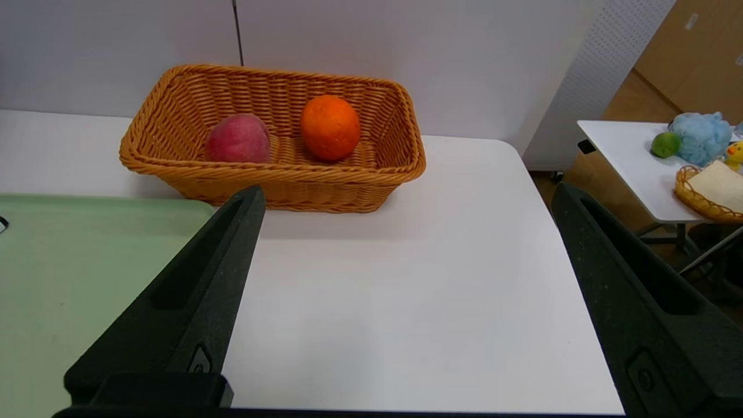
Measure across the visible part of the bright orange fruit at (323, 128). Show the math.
True size ≈ 7.0 cm
Opposite edges: (300, 128), (360, 128)
Size in pixels = 360 - 300 = 60 px
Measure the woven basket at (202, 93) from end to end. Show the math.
True size ≈ 29.4 cm
Opposite edges: (128, 128), (423, 150)
Size in pixels = sqrt((423 - 128)^2 + (150 - 128)^2) = 296 px
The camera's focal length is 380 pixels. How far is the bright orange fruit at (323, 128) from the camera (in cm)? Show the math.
Distance = focal length * true size / size in pixels = 380 * 7.0 / 60 = 44.3 cm
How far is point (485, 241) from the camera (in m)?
0.443
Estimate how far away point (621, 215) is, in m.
1.705
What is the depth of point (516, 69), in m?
0.515
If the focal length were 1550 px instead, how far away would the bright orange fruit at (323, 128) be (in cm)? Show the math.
Distance = focal length * true size / size in pixels = 1550 * 7.0 / 60 = 180.8 cm
